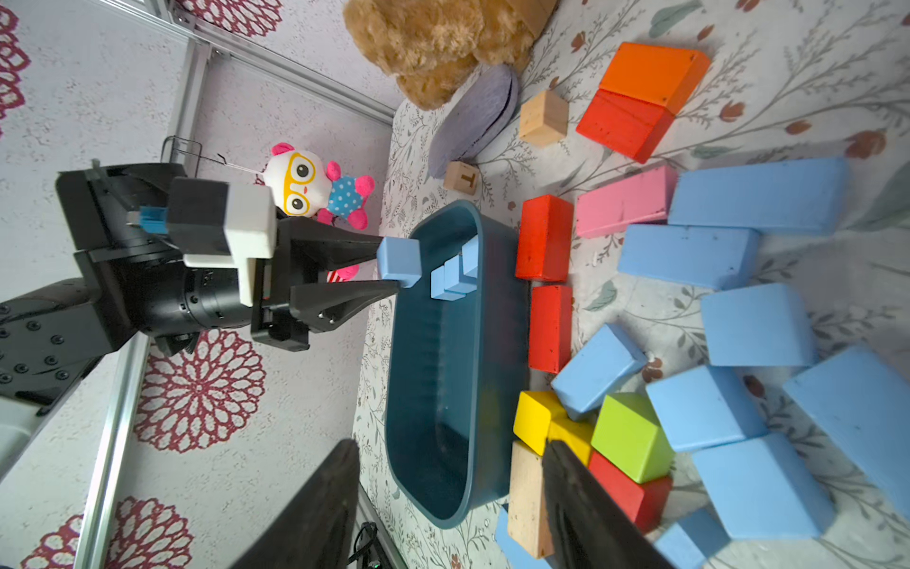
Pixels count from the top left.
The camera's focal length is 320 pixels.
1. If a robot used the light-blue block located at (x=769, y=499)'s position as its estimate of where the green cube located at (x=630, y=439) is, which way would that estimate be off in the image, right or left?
right
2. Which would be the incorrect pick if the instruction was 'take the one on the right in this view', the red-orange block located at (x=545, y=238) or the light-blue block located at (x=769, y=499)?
the red-orange block
